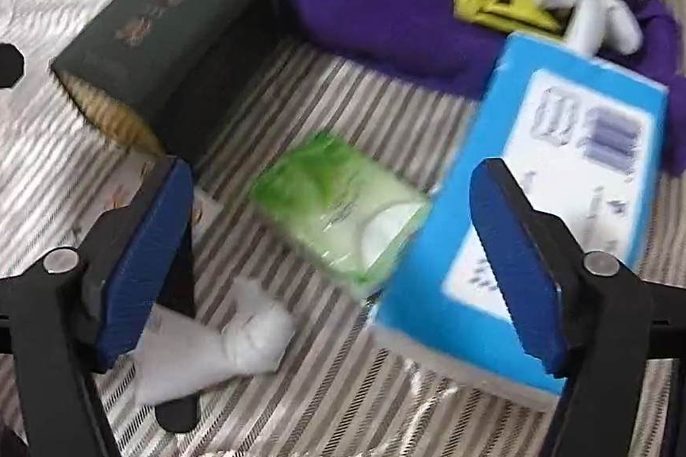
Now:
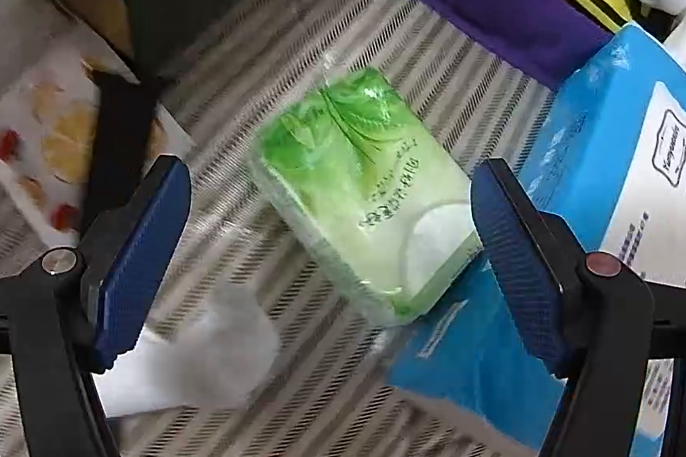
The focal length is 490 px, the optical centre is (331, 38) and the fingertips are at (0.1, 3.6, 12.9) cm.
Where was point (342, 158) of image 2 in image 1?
[307, 189]
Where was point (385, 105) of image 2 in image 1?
[336, 150]
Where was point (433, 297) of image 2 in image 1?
[385, 267]
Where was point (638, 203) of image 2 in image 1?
[519, 166]
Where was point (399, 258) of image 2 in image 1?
[355, 244]
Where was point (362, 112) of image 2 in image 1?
[318, 158]
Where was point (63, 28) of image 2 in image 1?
[122, 155]
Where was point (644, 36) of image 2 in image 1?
[526, 39]
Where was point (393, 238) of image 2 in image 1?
[349, 232]
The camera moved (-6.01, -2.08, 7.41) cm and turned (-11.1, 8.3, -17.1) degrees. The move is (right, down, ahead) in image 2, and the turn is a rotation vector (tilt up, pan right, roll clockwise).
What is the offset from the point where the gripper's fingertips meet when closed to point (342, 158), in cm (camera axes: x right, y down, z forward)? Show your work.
Match in image 1: (307, 189)
Lens distortion: small
Without the rotation = (307, 189) rotated by (11.1, -8.3, 17.1) degrees = (209, 69)
Disparity in x = 209 - 342 = -133 px
Pixels from centre = 209 - 331 = -122 px
Depth = (focal length * move right - pixels from centre * move ahead) / disparity = (490 * (-6.01) - (-122) * 7.41) / (-133) = (-2944.9 - (-904.02)) / (-133) = -2040.88 / (-133) = 15.3 cm
Right of the camera = (x - centre x) * depth / focal length = (342 - 331) * 15.3 / 490 = 0.3 cm
Down from the camera = (y - centre y) * depth / focal length = (158 - 38) * 15.3 / 490 = 3.7 cm
Offset = (right, down, depth) - fingertips = (0.3, 3.7, 15.3) - (0.1, 3.6, 12.9) = (0.2, 0.1, 2.4) cm
Between the fingers? no
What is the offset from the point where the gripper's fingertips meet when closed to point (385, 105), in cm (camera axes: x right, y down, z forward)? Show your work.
Match in image 1: (336, 150)
Lens distortion: small
Without the rotation = (336, 150) rotated by (11.1, -8.3, 17.1) degrees = (247, 41)
Disparity in x = 247 - 385 = -138 px
Pixels from centre = 247 - 331 = -84 px
Depth = (focal length * move right - pixels from centre * move ahead) / disparity = (490 * (-6.01) - (-84) * 7.41) / (-138) = (-2944.9 - (-622.44)) / (-138) = -2322.46 / (-138) = 16.8 cm
Right of the camera = (x - centre x) * depth / focal length = (385 - 331) * 16.8 / 490 = 1.9 cm
Down from the camera = (y - centre y) * depth / focal length = (105 - 38) * 16.8 / 490 = 2.3 cm
Offset = (right, down, depth) - fingertips = (1.9, 2.3, 16.8) - (0.1, 3.6, 12.9) = (1.8, -1.3, 3.9) cm
Between the fingers? no
